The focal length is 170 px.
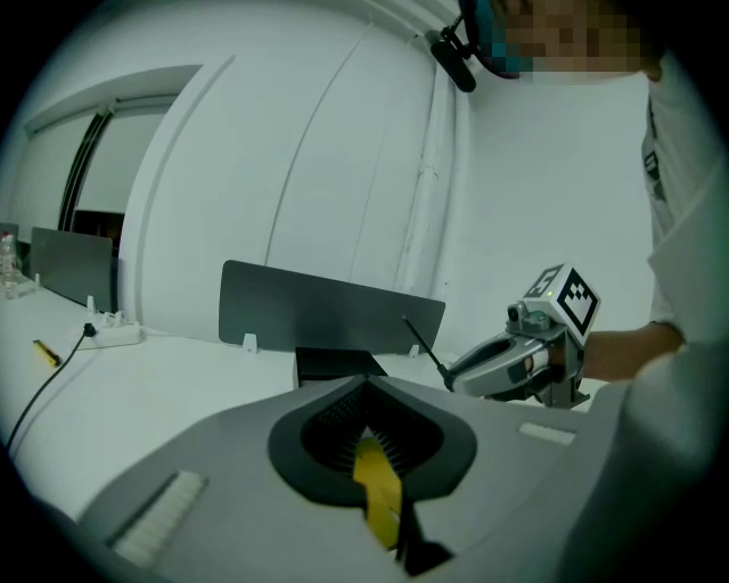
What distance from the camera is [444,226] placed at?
78.2 centimetres

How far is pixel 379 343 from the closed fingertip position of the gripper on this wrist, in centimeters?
52.5

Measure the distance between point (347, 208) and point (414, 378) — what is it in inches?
25.42

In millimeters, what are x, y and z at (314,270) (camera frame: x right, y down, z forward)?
(-179, -71, 598)

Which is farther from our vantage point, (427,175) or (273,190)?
(427,175)

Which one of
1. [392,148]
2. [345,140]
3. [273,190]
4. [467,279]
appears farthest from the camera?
[467,279]

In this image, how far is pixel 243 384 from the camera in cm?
30.7

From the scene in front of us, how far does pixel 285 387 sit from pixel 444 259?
78.4 cm

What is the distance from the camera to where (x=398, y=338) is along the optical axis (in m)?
0.643

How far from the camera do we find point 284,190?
1.656 feet

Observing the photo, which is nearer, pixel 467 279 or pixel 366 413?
pixel 366 413

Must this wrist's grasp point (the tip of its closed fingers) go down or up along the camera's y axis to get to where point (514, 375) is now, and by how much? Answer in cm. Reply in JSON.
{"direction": "down", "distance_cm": 2.9}

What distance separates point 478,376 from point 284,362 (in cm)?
46.7

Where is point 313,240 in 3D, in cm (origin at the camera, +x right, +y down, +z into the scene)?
(-18.0, -17.4, 57.8)

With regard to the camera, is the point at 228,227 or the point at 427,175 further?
the point at 427,175

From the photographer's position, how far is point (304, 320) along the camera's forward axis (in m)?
0.487

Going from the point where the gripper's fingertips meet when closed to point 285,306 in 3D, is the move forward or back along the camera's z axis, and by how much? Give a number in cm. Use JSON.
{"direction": "forward", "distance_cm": 34.6}

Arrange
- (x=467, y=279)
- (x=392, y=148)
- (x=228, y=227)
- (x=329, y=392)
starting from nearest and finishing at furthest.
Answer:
1. (x=329, y=392)
2. (x=228, y=227)
3. (x=392, y=148)
4. (x=467, y=279)

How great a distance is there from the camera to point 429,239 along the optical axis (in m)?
0.774

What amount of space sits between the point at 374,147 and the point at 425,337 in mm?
842

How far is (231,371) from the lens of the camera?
32.8 cm

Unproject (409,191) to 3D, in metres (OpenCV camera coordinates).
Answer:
(0.200, -0.444, 0.700)

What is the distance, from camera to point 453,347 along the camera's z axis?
87.3 centimetres

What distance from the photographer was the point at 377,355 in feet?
2.047

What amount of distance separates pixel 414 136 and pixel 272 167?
26.77 inches

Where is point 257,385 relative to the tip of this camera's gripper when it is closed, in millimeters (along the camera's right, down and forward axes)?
(-248, 161, 211)

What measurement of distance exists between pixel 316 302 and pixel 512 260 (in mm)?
900
